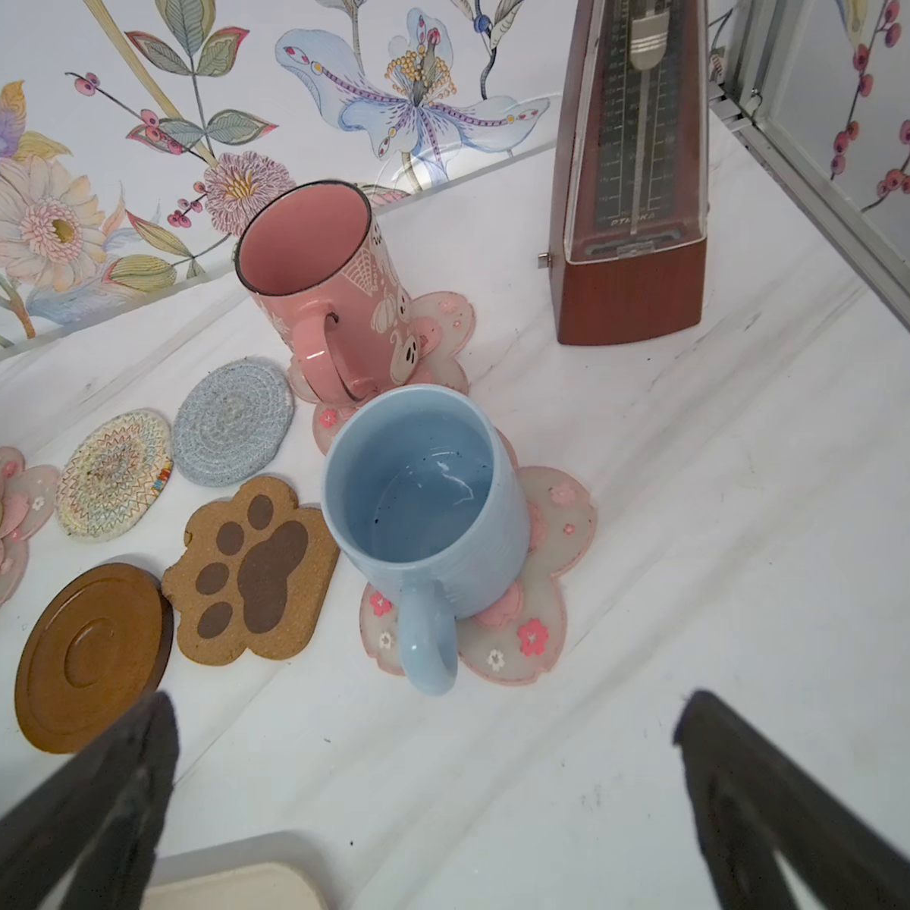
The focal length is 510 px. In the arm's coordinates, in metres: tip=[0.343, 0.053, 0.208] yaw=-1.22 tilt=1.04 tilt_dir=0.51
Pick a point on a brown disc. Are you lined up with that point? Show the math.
Brown disc: at (95, 655)
Where the gripper would land, going straight down: (519, 747)
Gap right in the image ≈ -0.269 m
Gap up in the image ≈ 0.053 m
Image right, in the arm's axes = (cos(yaw), sin(yaw)) = (cos(-1.22), sin(-1.22)) = (0.344, -0.939)
Image up, in the arm's axes = (-sin(yaw), cos(yaw)) = (0.939, 0.344)
Move = gap right · image right + gap up · image up = -0.269 · (0.344, -0.939) + 0.053 · (0.939, 0.344) = (-0.043, 0.271) m
Target = tip + move = (0.343, 0.053) + (-0.043, 0.271) = (0.300, 0.324) m
Distance to move = √((-0.043)² + 0.271²) = 0.274 m
Lined up (within 0.02 m)? 0.274 ≥ 0.02, so no
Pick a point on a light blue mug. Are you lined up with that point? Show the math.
Light blue mug: at (423, 503)
Where the gripper would land, going straight down: (519, 747)
Gap right in the image ≈ -0.047 m
Gap up in the image ≈ 0.126 m
Image right, in the arm's axes = (cos(yaw), sin(yaw)) = (cos(-1.22), sin(-1.22)) = (0.344, -0.939)
Image up, in the arm's axes = (-sin(yaw), cos(yaw)) = (0.939, 0.344)
Move = gap right · image right + gap up · image up = -0.047 · (0.344, -0.939) + 0.126 · (0.939, 0.344) = (0.102, 0.087) m
Target = tip + move = (0.343, 0.053) + (0.102, 0.087) = (0.445, 0.140) m
Distance to move = √(0.102² + 0.087²) = 0.134 m
Lined up (within 0.02 m)? 0.134 ≥ 0.02, so no
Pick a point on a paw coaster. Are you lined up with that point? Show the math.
Paw coaster: at (246, 582)
Where the gripper would land, going straight down: (519, 747)
Gap right in the image ≈ -0.165 m
Gap up in the image ≈ 0.089 m
Image right, in the arm's axes = (cos(yaw), sin(yaw)) = (cos(-1.22), sin(-1.22)) = (0.344, -0.939)
Image up, in the arm's axes = (-sin(yaw), cos(yaw)) = (0.939, 0.344)
Move = gap right · image right + gap up · image up = -0.165 · (0.344, -0.939) + 0.089 · (0.939, 0.344) = (0.027, 0.186) m
Target = tip + move = (0.343, 0.053) + (0.027, 0.186) = (0.370, 0.239) m
Distance to move = √(0.027² + 0.186²) = 0.188 m
Lined up (within 0.02 m)? 0.188 ≥ 0.02, so no
